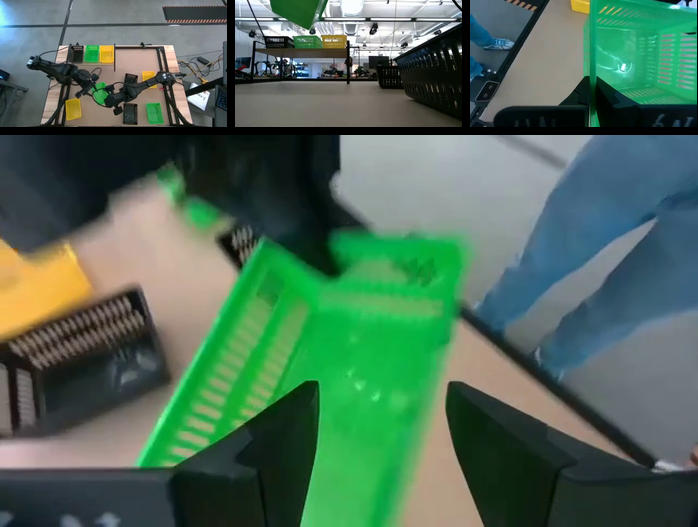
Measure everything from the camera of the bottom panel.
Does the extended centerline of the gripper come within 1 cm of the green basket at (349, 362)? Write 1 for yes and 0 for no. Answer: 0
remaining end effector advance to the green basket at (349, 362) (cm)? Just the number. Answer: 8.6
